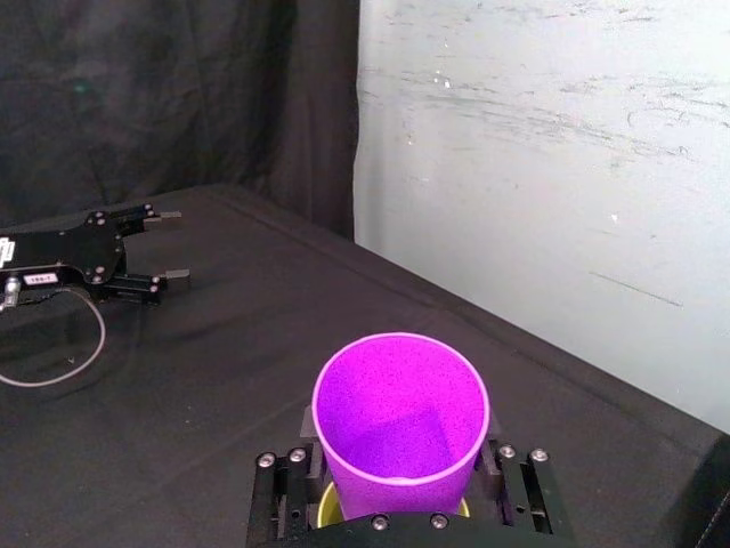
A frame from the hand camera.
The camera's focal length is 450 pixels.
[request] Quick one: the point at x=178, y=517 or the point at x=616, y=280, which is farther out from the camera?
[reply] The point at x=616, y=280 is further away.
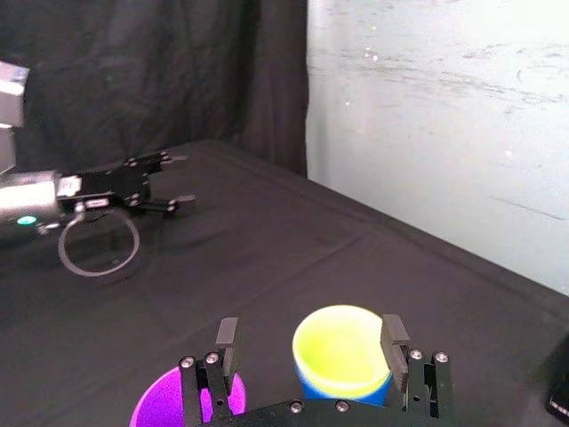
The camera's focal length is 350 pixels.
[request] Quick one: the point at x=250, y=17 or the point at x=369, y=375, which is farther out from the camera?
[reply] The point at x=250, y=17 is further away.
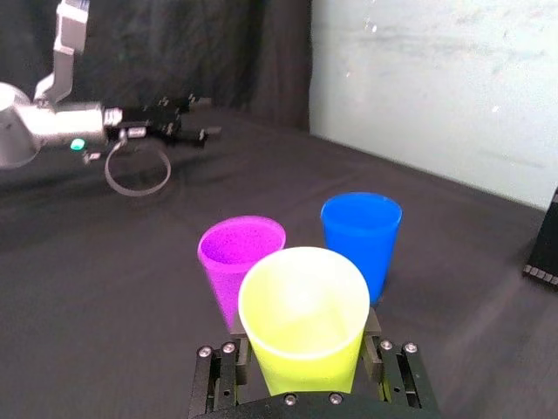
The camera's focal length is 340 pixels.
[request] Quick one: the point at x=56, y=385 or the point at x=275, y=107, which is farther out from the camera?
[reply] The point at x=275, y=107 is further away.
